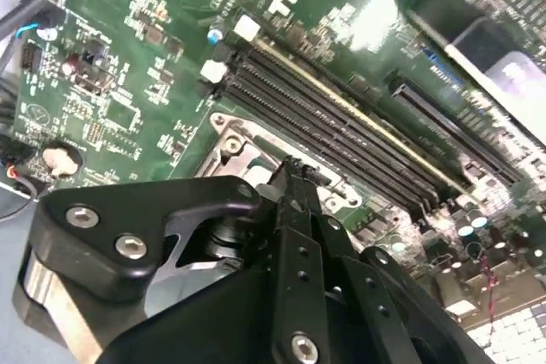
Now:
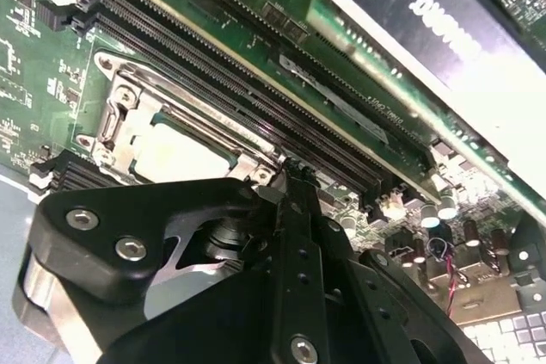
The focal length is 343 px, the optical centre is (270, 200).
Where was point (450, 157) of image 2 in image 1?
[479, 178]
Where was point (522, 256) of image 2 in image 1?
[537, 254]
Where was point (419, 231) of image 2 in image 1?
[453, 242]
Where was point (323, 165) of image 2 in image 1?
[383, 191]
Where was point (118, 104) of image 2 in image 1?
[223, 152]
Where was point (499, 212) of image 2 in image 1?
[516, 219]
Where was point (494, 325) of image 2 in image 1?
[527, 311]
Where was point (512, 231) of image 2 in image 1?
[525, 234]
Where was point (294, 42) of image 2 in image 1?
[370, 102]
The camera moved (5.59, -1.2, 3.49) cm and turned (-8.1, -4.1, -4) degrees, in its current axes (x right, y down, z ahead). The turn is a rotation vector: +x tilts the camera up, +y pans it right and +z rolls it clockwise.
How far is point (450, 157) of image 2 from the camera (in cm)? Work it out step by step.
Same point in image 1: (479, 178)
Lens distortion: small
Corrected for the turn = (479, 178) rotated by (8.1, 4.1, 4) degrees = (521, 143)
Disparity in x = 521 − 450 = 71 px
Pixels from centre = 521 − 270 = 251 px
Depth = (focal length × move right − pixels from centre × move ahead) / disparity = (343 × 5.59 − 251 × 3.49) / 71 = (1917.37 − 875.99) / 71 = 1041.38 / 71 = 14.7 cm
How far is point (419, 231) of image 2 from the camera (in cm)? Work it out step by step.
Same point in image 1: (453, 242)
Lens distortion: small
Corrected for the turn = (453, 242) rotated by (8.1, 4.1, 4) degrees = (482, 208)
Disparity in x = 482 − 419 = 63 px
Pixels from centre = 482 − 270 = 212 px
Depth = (focal length × move right − pixels from centre × move ahead) / disparity = (343 × 5.59 − 212 × 3.49) / 63 = (1917.37 − 739.88) / 63 = 1177.49 / 63 = 18.7 cm
